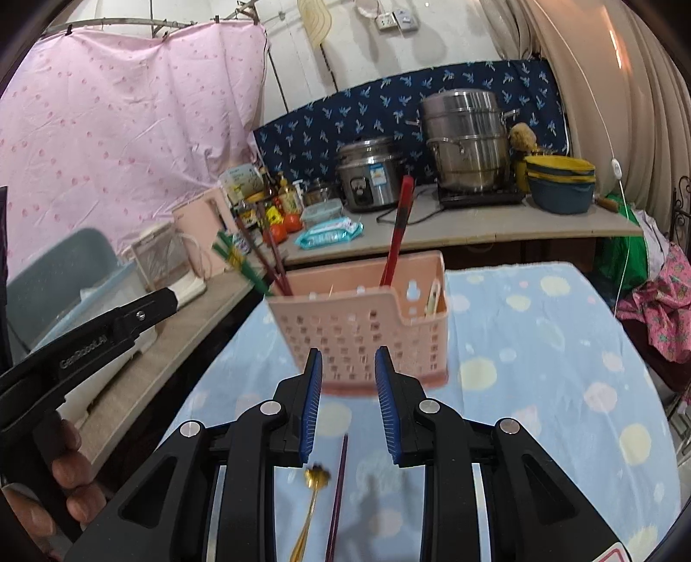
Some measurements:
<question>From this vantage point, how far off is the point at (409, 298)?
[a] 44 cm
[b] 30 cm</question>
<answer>[b]</answer>
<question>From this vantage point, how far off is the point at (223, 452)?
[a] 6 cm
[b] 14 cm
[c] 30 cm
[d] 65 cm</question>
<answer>[a]</answer>
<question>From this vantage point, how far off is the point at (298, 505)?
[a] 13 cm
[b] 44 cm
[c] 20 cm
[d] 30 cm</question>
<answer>[c]</answer>
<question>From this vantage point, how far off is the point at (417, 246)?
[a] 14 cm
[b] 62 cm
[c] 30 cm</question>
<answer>[b]</answer>
